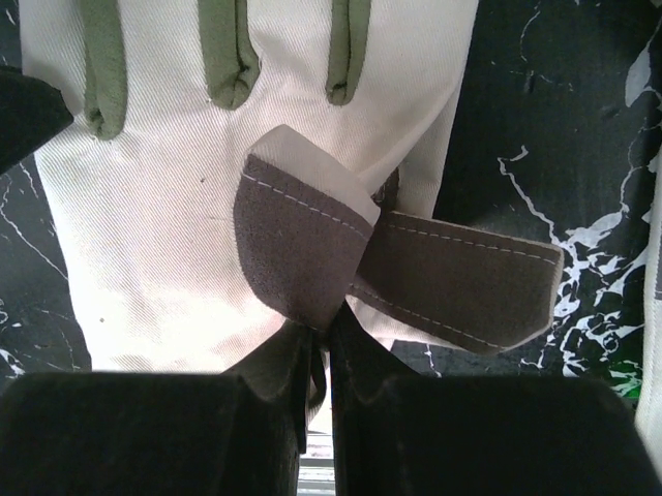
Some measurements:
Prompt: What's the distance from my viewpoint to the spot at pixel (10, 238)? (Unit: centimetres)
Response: 20.5cm

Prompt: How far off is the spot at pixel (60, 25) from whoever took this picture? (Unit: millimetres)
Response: 121mm

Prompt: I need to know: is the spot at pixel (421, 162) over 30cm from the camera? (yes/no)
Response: no

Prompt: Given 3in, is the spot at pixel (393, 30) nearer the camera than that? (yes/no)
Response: no

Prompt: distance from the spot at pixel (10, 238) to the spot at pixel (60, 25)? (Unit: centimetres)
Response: 13.2cm

